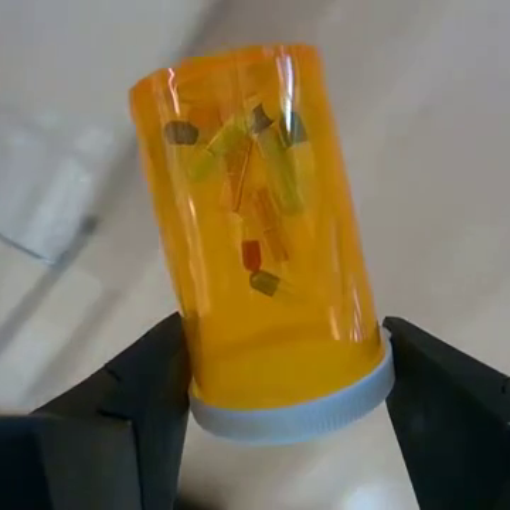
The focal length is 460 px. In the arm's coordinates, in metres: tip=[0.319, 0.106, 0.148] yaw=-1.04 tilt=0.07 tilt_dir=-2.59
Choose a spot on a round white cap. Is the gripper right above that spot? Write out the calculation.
Round white cap: pixel (292, 424)
Where the gripper would land: (295, 339)
Error right in the picture ≈ -0.003 m
Error up in the picture ≈ 0.003 m
Picture right, in the arm's axes = (cos(yaw), sin(yaw)) = (cos(-1.04), sin(-1.04)) = (0.506, -0.862)
Picture up, in the arm's axes = (-sin(yaw), cos(yaw)) = (0.862, 0.506)
Move = error right × picture right + error up × picture up = -0.003 × (0.506, -0.862) + 0.003 × (0.862, 0.506) = (0.001, 0.004) m
Goal = tip + move = (0.319, 0.106) + (0.001, 0.004) = (0.320, 0.110) m
Distance to move = √(0.001² + 0.004²) = 0.004 m
Lined up (within 0.02 m)? 0.004 < 0.02, so yes
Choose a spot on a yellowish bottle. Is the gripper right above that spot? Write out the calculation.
Yellowish bottle: pixel (231, 115)
Where the gripper would land: (295, 339)
Error right in the picture ≈ -0.014 m
Error up in the picture ≈ 0.052 m
Picture right, in the arm's axes = (cos(yaw), sin(yaw)) = (cos(-1.04), sin(-1.04)) = (0.506, -0.862)
Picture up, in the arm's axes = (-sin(yaw), cos(yaw)) = (0.862, 0.506)
Move = error right × picture right + error up × picture up = -0.014 × (0.506, -0.862) + 0.052 × (0.862, 0.506) = (0.038, 0.038) m
Goal = tip + move = (0.319, 0.106) + (0.038, 0.038) = (0.357, 0.144) m
Distance to move = √(0.038² + 0.038²) = 0.054 m
Lined up (within 0.02 m)? 0.054 ≥ 0.02, so no
